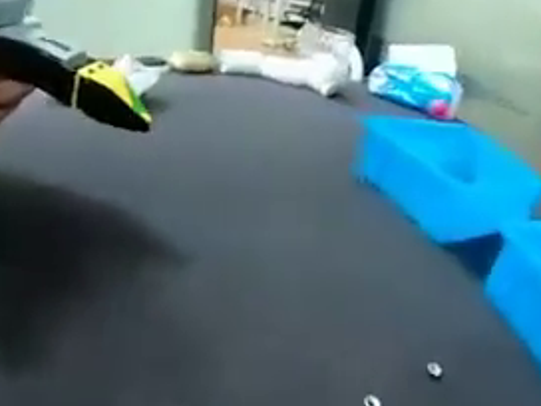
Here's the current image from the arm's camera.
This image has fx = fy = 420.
Prompt: Not the pixel distance, the real one: how far is point (x=490, y=367) from point (x=172, y=10)?
Response: 65 inches

Prompt: Point (x=452, y=100) and point (x=512, y=293): distance?
Response: 16 inches

Prompt: how far away is point (x=490, y=367) from the camera in this shot
Response: 8 inches

Prompt: From this vantage point, how far off is point (x=34, y=329)?
Response: 7 inches

Prompt: Estimate the distance from the camera to point (x=172, y=10).
Response: 60 inches

Prompt: For point (x=452, y=100) and point (x=106, y=307), whose distance to the camera is larger?
Response: point (x=452, y=100)

Prompt: Give me the range from the camera to point (x=512, y=293).
Response: 9 inches

Prompt: What's the as-the-crow-flies distance from point (x=106, y=307) to point (x=514, y=287)?
Response: 10 inches

